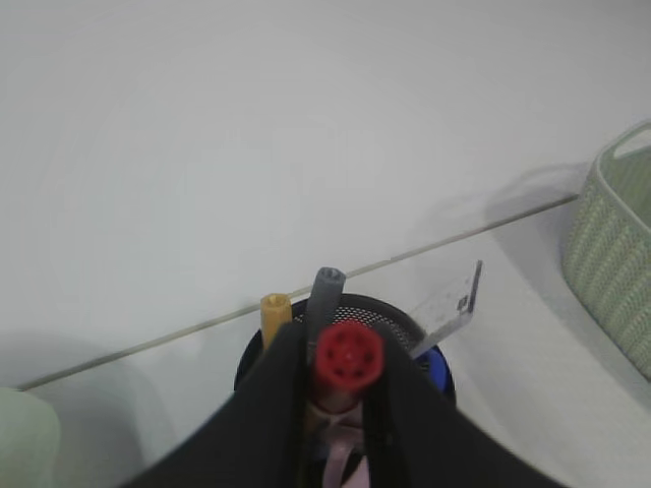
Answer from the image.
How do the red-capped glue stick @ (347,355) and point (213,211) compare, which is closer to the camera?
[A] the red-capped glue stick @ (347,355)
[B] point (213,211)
[A] the red-capped glue stick @ (347,355)
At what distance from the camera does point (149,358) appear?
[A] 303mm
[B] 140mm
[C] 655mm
[A] 303mm
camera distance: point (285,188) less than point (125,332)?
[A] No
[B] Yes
[A] No
